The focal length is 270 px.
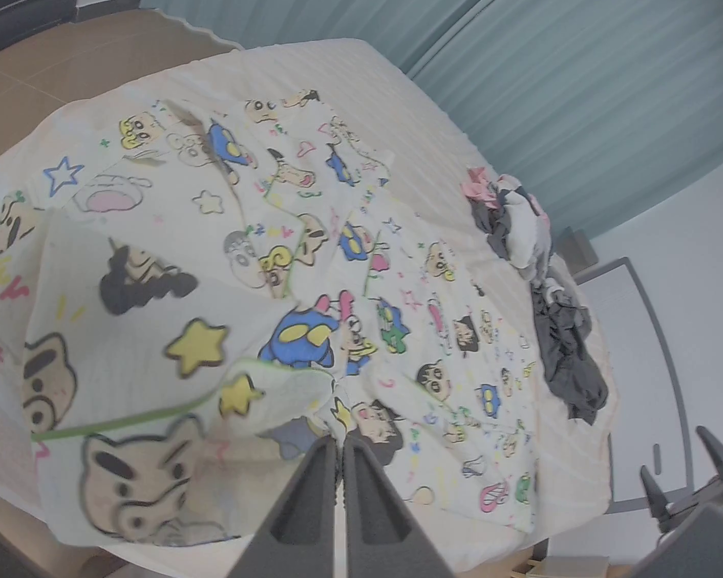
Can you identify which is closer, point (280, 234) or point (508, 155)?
point (280, 234)

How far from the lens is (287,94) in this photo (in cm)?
31.5

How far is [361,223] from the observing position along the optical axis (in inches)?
10.49

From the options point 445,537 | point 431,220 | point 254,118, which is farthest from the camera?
point 431,220

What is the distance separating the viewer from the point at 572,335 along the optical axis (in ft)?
2.076

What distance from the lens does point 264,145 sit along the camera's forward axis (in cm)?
23.0

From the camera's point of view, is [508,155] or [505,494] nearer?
[505,494]

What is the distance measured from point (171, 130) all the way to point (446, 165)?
0.604m

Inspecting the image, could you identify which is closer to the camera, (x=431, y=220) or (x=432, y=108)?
(x=431, y=220)

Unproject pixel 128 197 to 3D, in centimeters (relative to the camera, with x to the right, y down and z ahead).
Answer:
(-14.6, -6.1, 12.7)

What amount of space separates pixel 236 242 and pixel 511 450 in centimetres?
38.4

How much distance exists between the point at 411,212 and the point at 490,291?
204 mm

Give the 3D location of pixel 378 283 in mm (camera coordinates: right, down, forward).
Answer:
(16, -5, 245)

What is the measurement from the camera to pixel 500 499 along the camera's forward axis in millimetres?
244

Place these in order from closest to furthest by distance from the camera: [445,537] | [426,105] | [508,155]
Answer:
[445,537], [426,105], [508,155]

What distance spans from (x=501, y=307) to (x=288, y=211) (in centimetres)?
40.6

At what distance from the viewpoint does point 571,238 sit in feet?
5.654

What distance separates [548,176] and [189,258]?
6.335ft

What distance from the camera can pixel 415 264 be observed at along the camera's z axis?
0.299 meters

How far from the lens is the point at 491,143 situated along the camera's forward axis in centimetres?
135.7

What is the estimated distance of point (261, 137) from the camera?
9.13 inches

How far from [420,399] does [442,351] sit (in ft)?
0.230

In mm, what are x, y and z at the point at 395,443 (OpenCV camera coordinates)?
(26, 111, 173)
